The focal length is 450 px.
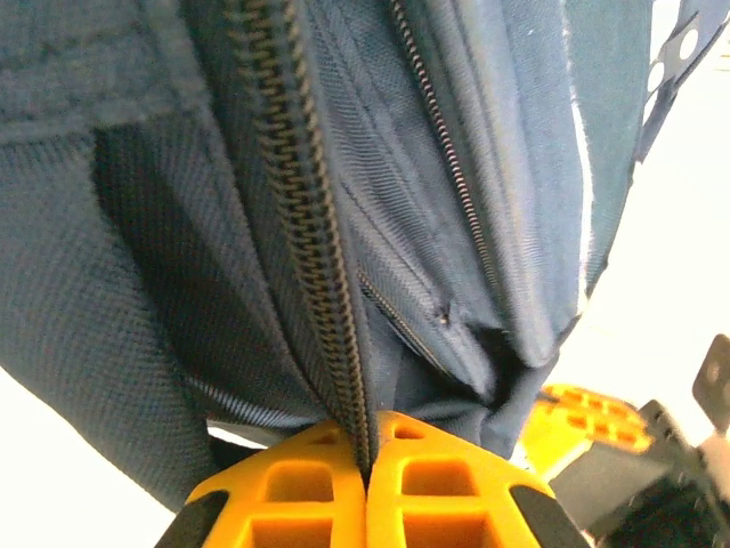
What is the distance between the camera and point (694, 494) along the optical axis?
196 mm

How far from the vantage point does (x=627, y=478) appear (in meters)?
0.201

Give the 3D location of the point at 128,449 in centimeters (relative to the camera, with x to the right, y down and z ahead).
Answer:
(-3.7, 2.8, 7.0)

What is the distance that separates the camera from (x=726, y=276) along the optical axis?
25.40 inches

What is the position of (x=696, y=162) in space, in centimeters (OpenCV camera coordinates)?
(52.5, -17.4, 69.3)

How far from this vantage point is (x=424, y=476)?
72mm

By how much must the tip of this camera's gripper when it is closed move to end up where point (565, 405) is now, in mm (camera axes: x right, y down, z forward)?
(95, 28, 119)

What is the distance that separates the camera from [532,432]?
21.5 cm

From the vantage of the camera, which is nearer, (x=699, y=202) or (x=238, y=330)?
(x=238, y=330)

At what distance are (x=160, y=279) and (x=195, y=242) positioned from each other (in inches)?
0.40

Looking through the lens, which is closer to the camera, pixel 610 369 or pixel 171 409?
pixel 171 409

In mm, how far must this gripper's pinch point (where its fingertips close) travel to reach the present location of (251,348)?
35

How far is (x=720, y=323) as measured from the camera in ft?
2.096

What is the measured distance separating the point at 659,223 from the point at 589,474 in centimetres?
65.1

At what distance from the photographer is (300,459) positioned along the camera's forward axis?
7.2 cm

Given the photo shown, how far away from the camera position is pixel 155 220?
6.2 centimetres

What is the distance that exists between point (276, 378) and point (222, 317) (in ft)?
0.048

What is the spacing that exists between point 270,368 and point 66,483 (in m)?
0.142

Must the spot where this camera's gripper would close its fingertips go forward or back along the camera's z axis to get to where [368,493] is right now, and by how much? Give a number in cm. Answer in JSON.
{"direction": "back", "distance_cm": 3.1}

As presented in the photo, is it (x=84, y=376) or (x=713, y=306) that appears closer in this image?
(x=84, y=376)

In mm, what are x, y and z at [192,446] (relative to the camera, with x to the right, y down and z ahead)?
(-28, 28, 73)

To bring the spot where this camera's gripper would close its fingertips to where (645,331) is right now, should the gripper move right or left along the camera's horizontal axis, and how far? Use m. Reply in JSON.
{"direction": "right", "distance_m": 0.442}

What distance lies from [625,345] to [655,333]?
0.045 m

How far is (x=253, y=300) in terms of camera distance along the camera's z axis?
0.070 meters

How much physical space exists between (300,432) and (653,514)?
0.673 feet
